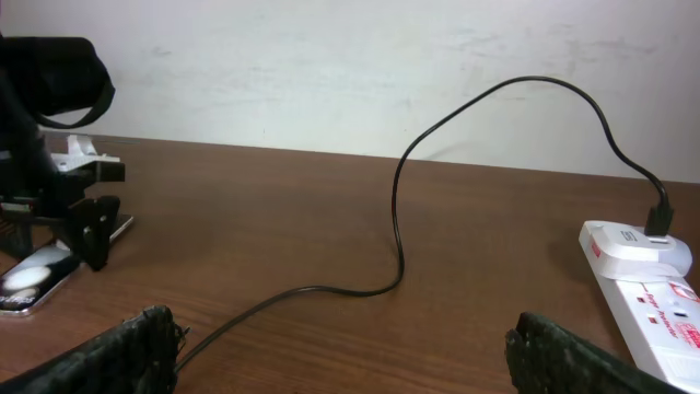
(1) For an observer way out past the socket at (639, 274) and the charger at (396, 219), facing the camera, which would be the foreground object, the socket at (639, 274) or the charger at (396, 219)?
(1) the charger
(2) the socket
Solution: (1) the charger
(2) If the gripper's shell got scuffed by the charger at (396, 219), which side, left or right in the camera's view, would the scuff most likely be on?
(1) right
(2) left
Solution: (1) right
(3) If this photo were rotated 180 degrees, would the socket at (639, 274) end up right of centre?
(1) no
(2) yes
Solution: (1) no
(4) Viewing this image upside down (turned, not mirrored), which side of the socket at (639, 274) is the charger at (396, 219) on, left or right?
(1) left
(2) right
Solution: (2) right
